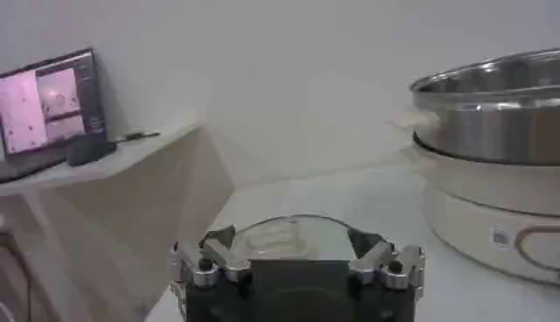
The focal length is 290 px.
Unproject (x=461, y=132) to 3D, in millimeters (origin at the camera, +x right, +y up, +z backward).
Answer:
(194, 35, -309)

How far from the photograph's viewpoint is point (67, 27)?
2.461 feet

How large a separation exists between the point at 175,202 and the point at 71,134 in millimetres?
328

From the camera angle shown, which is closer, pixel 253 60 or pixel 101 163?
pixel 101 163

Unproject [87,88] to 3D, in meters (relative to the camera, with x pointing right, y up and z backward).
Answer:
(-0.511, 0.201, -0.758)

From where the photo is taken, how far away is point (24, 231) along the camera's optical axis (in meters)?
0.96

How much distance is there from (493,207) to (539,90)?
12.7cm

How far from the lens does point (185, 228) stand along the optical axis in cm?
87.7

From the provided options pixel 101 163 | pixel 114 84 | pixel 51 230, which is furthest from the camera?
pixel 51 230

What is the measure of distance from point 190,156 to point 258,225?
1.116 feet

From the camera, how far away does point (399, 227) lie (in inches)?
18.74

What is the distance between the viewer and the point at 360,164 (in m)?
0.74

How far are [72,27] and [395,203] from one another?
2.952 ft

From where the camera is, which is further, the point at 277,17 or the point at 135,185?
the point at 135,185

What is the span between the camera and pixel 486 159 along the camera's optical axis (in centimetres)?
29.2

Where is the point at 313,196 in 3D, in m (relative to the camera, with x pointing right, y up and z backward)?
(0.074, -0.071, -0.653)

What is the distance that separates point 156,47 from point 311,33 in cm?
39.2

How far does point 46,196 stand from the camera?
91.9 centimetres

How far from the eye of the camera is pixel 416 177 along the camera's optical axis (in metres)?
0.62

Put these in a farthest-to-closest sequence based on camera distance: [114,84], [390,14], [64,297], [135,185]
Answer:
[64,297] → [135,185] → [114,84] → [390,14]

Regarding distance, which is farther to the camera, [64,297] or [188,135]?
[64,297]

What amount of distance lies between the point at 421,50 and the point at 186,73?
0.56 metres

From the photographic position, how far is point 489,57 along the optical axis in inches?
24.77
